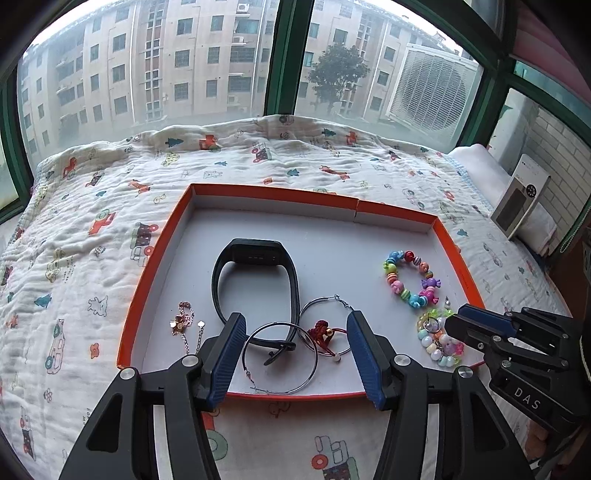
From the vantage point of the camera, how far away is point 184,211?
0.205 m

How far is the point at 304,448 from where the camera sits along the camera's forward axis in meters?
0.107

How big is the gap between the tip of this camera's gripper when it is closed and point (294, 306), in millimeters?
29

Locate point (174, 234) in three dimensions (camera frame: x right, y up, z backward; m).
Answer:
(-0.113, 0.021, -0.188)

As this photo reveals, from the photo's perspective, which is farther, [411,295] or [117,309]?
[411,295]

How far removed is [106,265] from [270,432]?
0.685 ft

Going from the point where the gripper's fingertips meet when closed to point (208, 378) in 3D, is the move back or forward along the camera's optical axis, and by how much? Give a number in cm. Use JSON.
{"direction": "back", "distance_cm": 6.2}

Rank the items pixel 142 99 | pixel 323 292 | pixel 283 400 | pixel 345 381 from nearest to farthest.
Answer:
pixel 283 400
pixel 345 381
pixel 323 292
pixel 142 99

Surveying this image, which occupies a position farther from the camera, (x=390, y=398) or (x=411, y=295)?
(x=411, y=295)

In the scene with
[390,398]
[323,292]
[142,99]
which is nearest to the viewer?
[390,398]

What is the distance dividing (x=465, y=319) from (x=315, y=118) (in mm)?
405

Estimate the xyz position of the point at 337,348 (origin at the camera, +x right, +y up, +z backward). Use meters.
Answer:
(0.031, -0.068, -0.158)

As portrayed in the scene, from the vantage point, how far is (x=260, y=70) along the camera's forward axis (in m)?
0.300

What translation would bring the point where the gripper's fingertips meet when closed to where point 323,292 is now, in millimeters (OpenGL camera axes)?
(23, 5, -58)

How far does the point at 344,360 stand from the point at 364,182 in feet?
0.888

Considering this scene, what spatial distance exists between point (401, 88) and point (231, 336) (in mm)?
588

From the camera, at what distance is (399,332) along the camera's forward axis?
17.2 centimetres

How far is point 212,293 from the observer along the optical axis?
156 mm

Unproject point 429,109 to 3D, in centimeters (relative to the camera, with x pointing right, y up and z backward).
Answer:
(36.1, 39.9, -43.7)

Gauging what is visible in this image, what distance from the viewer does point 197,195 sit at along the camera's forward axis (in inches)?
8.78

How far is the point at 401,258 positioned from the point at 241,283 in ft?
0.524

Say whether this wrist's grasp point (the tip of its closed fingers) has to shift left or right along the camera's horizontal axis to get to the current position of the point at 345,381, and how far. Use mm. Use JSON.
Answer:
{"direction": "right", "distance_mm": 35}

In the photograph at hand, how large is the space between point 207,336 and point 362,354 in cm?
11.1

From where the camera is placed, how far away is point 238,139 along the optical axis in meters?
0.332

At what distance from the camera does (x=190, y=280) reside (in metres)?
0.176

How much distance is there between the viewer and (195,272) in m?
0.182

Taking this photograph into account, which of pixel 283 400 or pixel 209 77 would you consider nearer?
pixel 283 400
